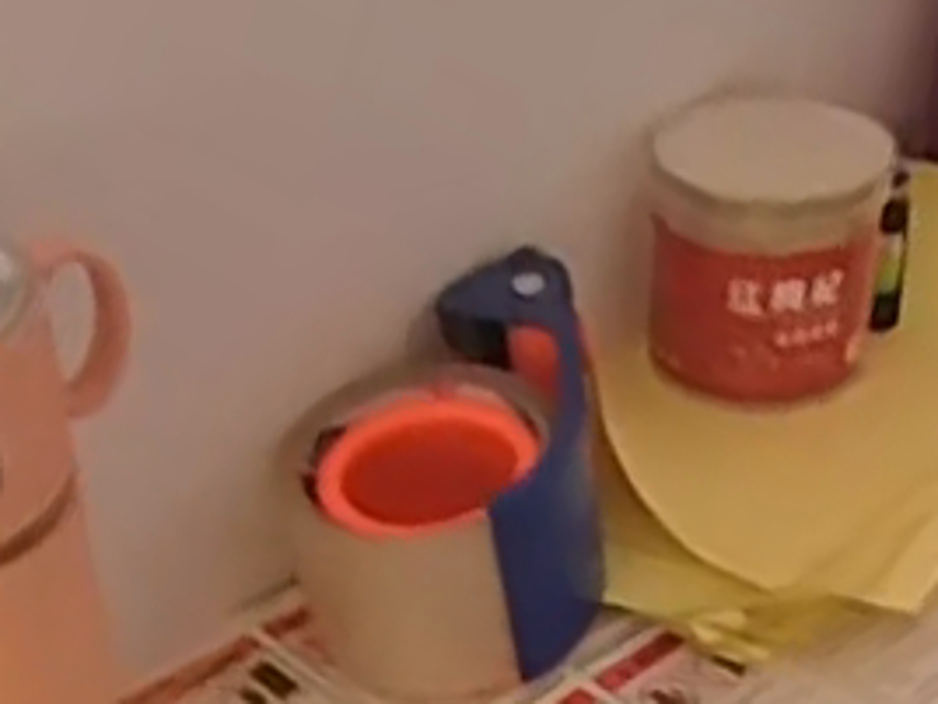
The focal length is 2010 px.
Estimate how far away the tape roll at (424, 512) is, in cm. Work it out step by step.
Opposite edges: (420, 365), (422, 702)
Real span: about 11.0 cm
Span in pixels = sqrt((422 - 420)^2 + (702 - 365)^2) = 337 px
Distance from the camera = focal length * real span / span in pixels = 2010 * 11.0 / 337 = 65.6 cm
